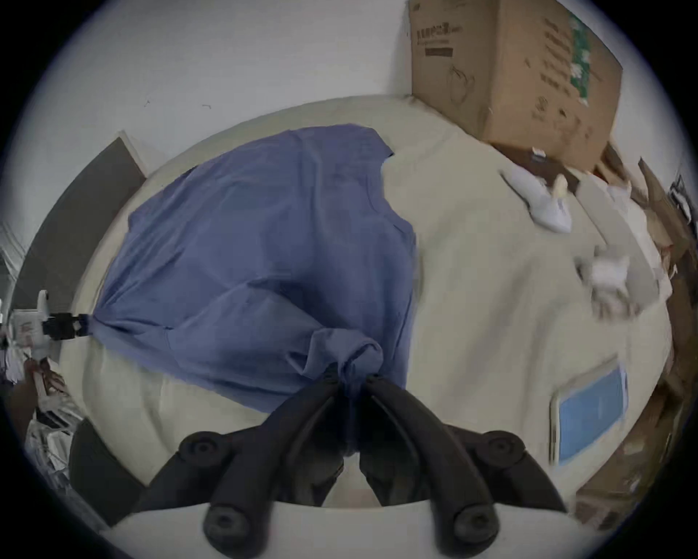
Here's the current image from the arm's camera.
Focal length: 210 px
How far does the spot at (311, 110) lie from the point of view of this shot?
about 561mm
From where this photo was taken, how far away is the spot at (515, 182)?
about 217mm
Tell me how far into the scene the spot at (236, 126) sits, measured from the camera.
about 668mm
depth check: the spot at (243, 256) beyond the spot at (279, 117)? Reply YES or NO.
NO
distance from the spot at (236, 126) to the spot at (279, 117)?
about 287mm
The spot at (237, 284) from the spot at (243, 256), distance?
about 32mm
